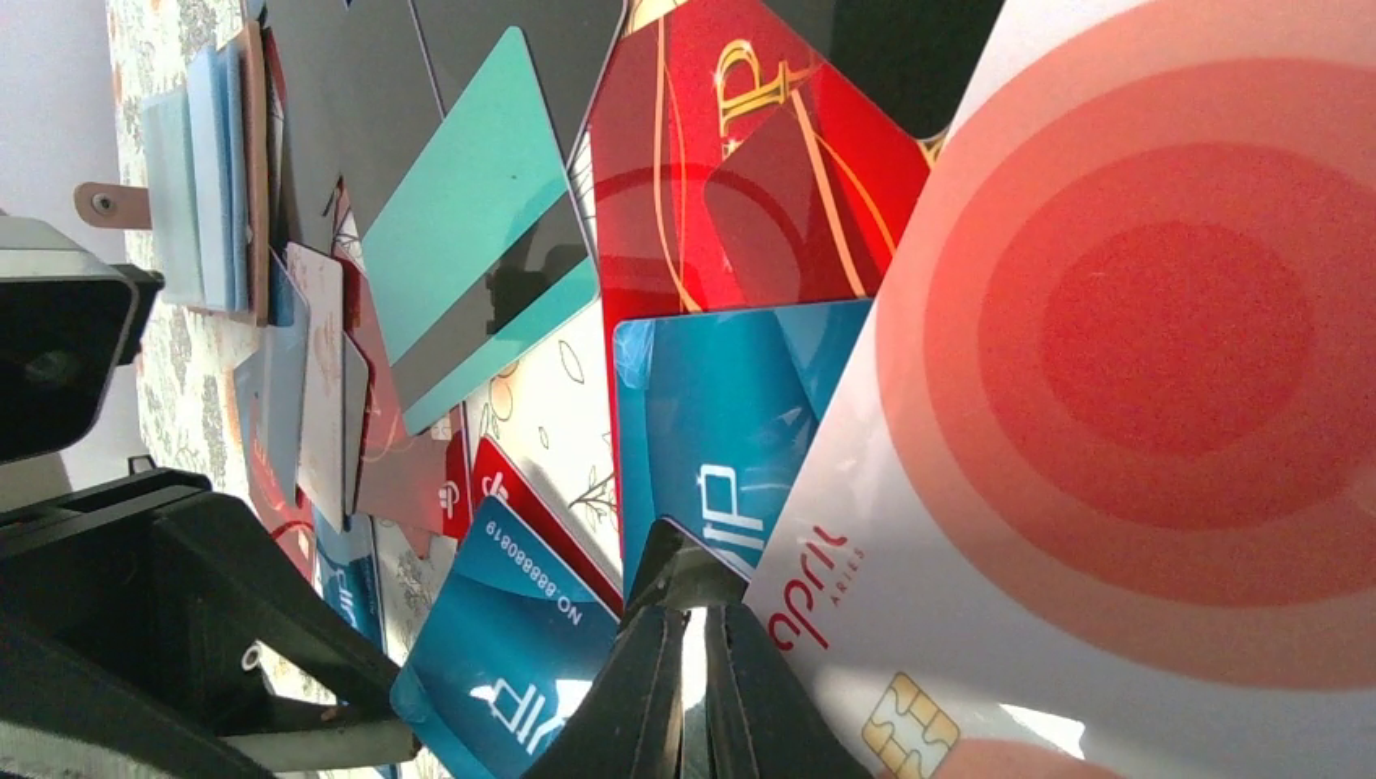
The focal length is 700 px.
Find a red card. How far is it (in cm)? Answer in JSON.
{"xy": [498, 479], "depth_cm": 14.7}
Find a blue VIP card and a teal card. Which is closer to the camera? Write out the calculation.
Blue VIP card: pixel (729, 377), depth ~ 9.4 cm
Teal card: pixel (474, 247), depth ~ 14.4 cm
Comparison: 9.4 < 14.4
Answer: blue VIP card
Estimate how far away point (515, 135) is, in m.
0.129
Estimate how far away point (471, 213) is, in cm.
14.3
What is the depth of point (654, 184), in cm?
10.4
